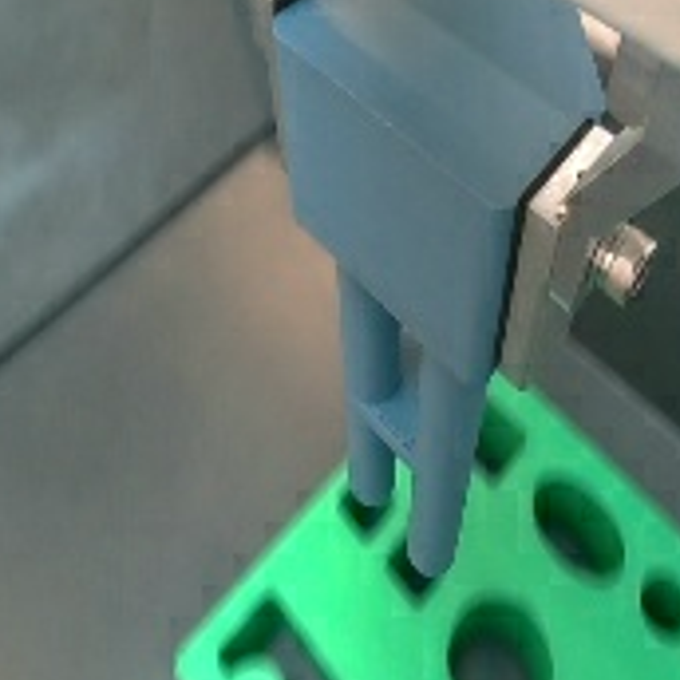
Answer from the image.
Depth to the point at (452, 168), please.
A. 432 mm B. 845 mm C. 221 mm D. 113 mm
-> D
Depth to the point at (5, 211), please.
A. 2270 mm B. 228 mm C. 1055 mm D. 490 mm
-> D
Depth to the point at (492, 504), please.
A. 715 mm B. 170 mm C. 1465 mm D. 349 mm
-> D
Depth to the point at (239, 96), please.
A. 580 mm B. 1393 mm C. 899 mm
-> A
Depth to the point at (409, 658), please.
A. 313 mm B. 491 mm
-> A
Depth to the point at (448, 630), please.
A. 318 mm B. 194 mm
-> A
